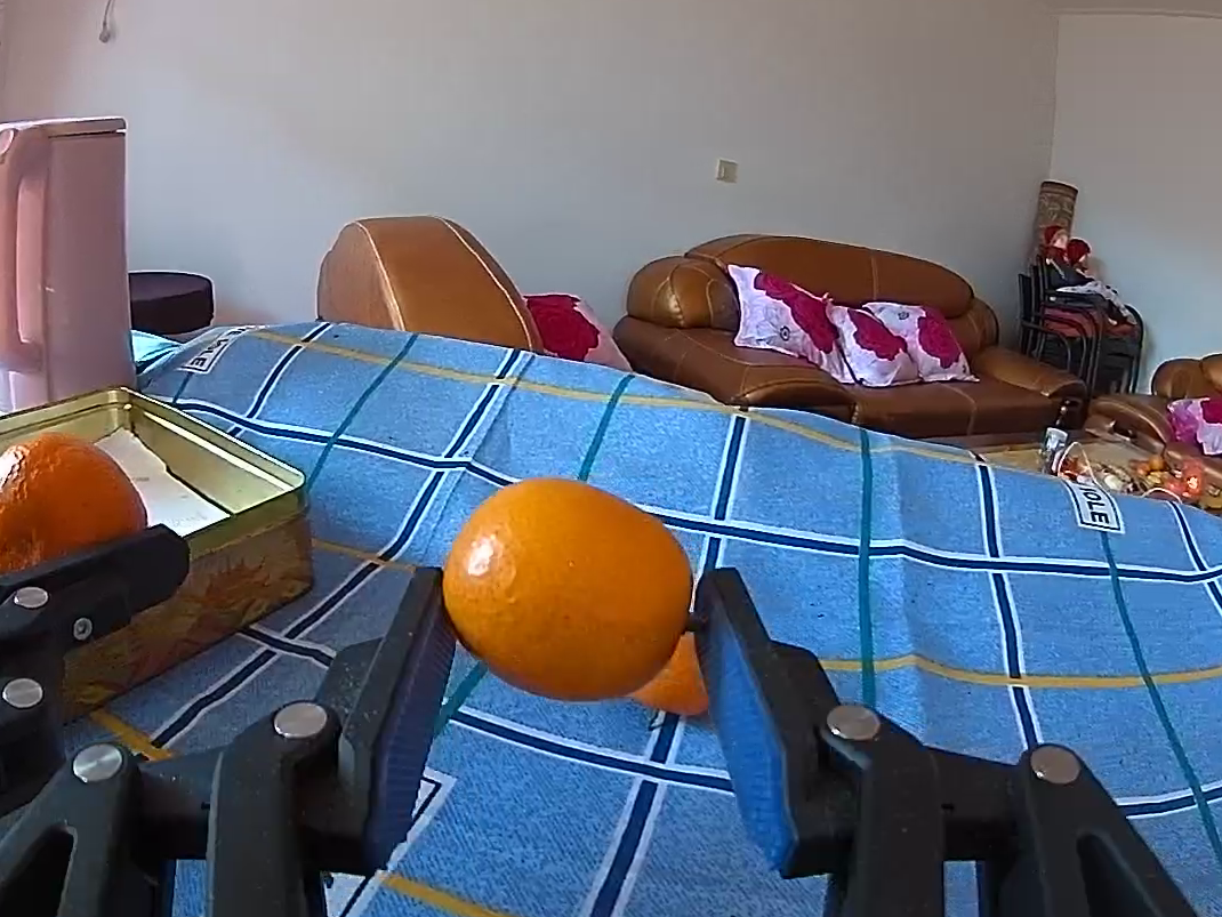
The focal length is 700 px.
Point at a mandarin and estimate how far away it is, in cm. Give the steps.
Location: (564, 585)
Endpoints: (456, 537), (675, 646)
Size in the image = sqrt((675 - 456)^2 + (646 - 537)^2) = 245 px
Real size: about 3.8 cm
Distance from the camera = focal length * real size / size in the image = 700 * 3.8 / 245 = 10.9 cm
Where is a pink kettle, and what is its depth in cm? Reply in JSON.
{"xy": [50, 177], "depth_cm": 35.9}
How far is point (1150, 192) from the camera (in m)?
2.85
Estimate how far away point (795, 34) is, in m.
2.72
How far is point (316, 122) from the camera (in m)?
2.22
